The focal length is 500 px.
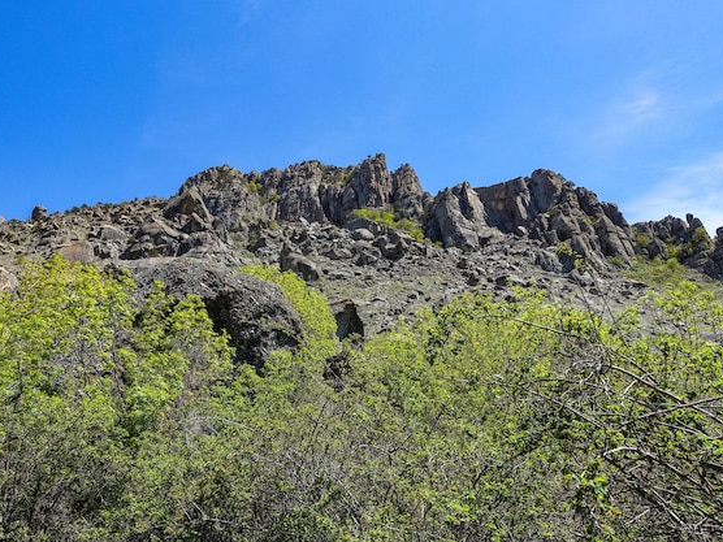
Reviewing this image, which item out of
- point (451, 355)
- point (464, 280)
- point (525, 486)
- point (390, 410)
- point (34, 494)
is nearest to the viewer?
point (525, 486)

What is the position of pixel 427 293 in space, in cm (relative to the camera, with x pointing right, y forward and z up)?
(666, 5111, -226)

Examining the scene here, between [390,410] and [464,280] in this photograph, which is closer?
[390,410]

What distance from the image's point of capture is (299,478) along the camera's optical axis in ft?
22.8

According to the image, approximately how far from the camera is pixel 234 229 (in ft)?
221

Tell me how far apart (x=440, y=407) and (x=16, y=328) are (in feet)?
27.6

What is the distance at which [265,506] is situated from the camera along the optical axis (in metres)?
7.08

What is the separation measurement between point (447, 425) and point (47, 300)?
9551 millimetres

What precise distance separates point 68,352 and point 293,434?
5685 mm

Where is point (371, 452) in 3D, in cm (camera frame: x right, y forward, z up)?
(15, 780, -284)

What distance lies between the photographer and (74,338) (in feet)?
34.4

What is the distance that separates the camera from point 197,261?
60.1 feet

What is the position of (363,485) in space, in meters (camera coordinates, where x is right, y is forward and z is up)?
(0.02, 6.81, -2.92)

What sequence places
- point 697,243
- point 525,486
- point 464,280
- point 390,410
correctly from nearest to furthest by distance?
point 525,486, point 390,410, point 464,280, point 697,243

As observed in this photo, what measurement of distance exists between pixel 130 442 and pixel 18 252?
157 feet

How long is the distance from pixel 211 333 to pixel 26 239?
5025 centimetres

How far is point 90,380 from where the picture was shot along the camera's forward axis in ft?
32.2

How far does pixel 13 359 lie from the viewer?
9.18m

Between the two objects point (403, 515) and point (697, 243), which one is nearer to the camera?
point (403, 515)

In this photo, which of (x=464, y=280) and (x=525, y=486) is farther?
(x=464, y=280)

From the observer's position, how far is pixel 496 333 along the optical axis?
13.8 meters

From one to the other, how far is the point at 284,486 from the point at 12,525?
12.1 feet

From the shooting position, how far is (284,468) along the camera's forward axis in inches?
282
